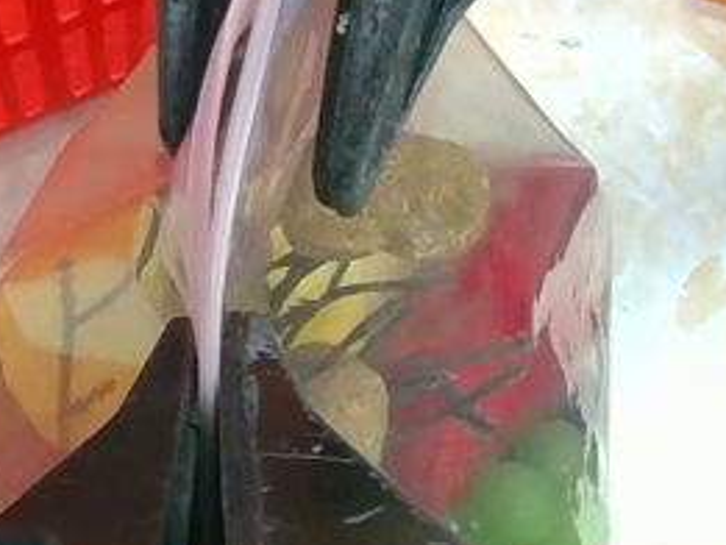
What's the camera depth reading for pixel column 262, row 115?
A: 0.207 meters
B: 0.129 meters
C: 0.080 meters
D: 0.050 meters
B
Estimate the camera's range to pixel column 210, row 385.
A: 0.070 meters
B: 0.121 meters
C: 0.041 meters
B
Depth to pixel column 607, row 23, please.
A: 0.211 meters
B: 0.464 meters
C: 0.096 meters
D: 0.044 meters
B
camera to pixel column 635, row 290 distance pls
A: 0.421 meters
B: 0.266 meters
A
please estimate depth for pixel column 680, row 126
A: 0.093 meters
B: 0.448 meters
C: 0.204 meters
B
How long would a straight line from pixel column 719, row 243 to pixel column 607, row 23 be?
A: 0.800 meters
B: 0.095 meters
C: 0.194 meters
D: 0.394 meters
B
